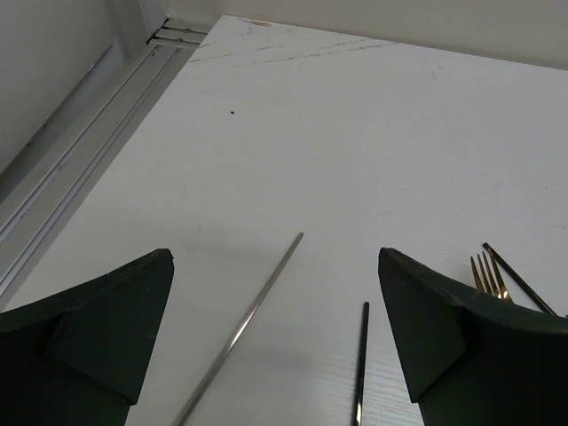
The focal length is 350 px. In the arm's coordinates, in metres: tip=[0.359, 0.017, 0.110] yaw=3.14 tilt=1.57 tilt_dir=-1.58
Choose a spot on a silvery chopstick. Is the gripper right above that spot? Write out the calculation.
Silvery chopstick: pixel (244, 324)
Where the gripper would land: (269, 338)
Error right in the picture ≈ -0.018 m
Error up in the picture ≈ 0.010 m
Picture right, in the arm's axes = (cos(yaw), sin(yaw)) = (cos(3.14), sin(3.14)) = (-1.000, 0.002)
Picture up, in the arm's axes = (-sin(yaw), cos(yaw)) = (-0.002, -1.000)
Move = error right * picture right + error up * picture up = -0.018 * (-1.000, 0.002) + 0.010 * (-0.002, -1.000) = (0.018, -0.010) m
Goal = tip + move = (0.359, 0.017) + (0.018, -0.010) = (0.377, 0.007) m
Distance to move = sqrt(0.018^2 + (-0.010)^2) = 0.021 m
Lined up (within 0.02 m)? 0.021 >= 0.02, so no
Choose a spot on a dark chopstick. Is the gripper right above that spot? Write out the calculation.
Dark chopstick: pixel (362, 363)
Where the gripper would land: (269, 338)
Error right in the picture ≈ 0.059 m
Error up in the picture ≈ -0.015 m
Picture right, in the arm's axes = (cos(yaw), sin(yaw)) = (cos(3.14), sin(3.14)) = (-1.000, 0.002)
Picture up, in the arm's axes = (-sin(yaw), cos(yaw)) = (-0.002, -1.000)
Move = error right * picture right + error up * picture up = 0.059 * (-1.000, 0.002) + (-0.015) * (-0.002, -1.000) = (-0.059, 0.015) m
Goal = tip + move = (0.359, 0.017) + (-0.059, 0.015) = (0.300, 0.032) m
Distance to move = sqrt((-0.059)^2 + 0.015^2) = 0.061 m
Lined up (within 0.02 m)? 0.061 >= 0.02, so no
